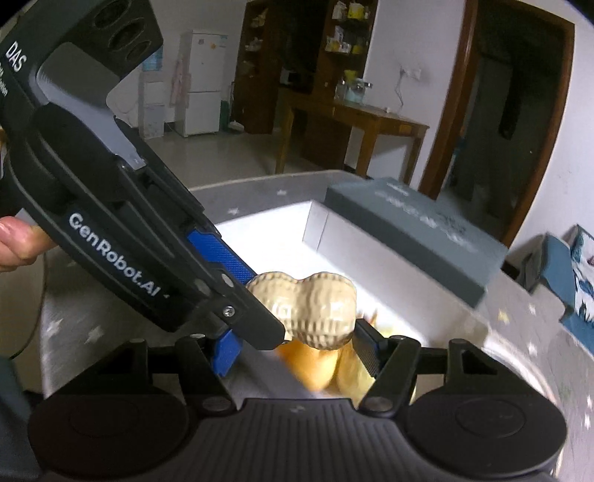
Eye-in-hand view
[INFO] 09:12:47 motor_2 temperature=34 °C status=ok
Is the peanut at x=312, y=307 nearer to the camera than the surface at x=258, y=83, or the other way round? Answer: The peanut at x=312, y=307
Tell me how far into the scene the surface at x=305, y=161 sits, measured from the camera. Answer: 9.0ft
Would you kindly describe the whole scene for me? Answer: A black gripper holds a peanut above an open white box with some yellow and orange items inside, on a grey table patterned with stars. A dark closed box sits beside it, and a hand is partly visible at the left. In the background are a white fridge, a wooden table, shelves and a doorway.
How far does the camera sit from the surface at x=338, y=182? Answer: 2.0ft
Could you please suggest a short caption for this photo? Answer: Gripper holding a peanut indoors
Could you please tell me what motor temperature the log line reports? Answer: 34 °C
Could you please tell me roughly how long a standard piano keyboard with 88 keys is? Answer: A standard 88-key piano keyboard is roughly 1.2 metres long.
Give me the direct distance from the peanut at x=312, y=307 to the surface at x=327, y=264. Answer: 0.7ft
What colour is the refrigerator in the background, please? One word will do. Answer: White
